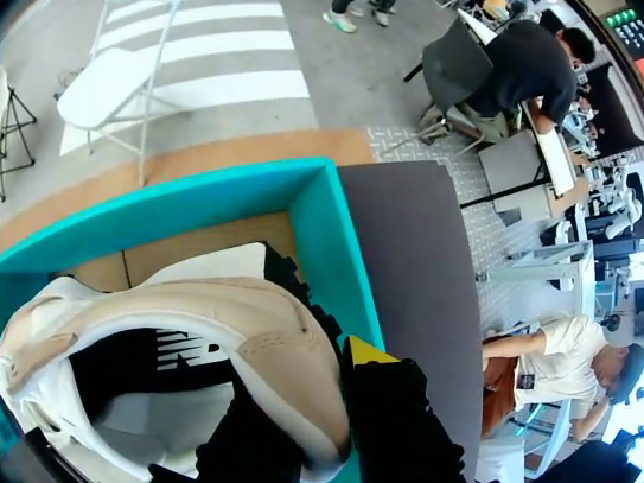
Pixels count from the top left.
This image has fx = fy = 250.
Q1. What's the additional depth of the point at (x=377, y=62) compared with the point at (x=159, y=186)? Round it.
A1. 1.33 m.

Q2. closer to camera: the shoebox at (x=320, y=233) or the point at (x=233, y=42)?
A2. The shoebox at (x=320, y=233).

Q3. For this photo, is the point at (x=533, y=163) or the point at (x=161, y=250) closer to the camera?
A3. The point at (x=161, y=250).

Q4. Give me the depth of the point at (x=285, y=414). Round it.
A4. 0.06 m.

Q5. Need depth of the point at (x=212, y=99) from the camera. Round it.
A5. 1.04 m.

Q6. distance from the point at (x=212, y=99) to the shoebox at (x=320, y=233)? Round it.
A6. 1.23 m.

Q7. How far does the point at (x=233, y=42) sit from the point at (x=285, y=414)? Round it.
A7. 1.74 m.

